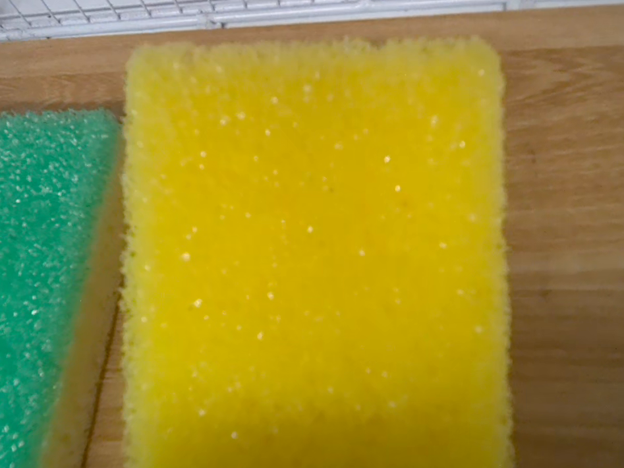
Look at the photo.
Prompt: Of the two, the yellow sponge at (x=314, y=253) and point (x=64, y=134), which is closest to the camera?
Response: yellow sponge at (x=314, y=253)

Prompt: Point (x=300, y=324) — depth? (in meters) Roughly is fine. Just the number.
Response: 0.07

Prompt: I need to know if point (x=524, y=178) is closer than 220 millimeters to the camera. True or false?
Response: True.

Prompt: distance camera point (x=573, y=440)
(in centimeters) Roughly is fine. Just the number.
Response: 10

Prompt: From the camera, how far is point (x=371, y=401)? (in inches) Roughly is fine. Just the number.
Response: 3

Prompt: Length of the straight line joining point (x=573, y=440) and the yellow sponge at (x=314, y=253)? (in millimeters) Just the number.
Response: 82

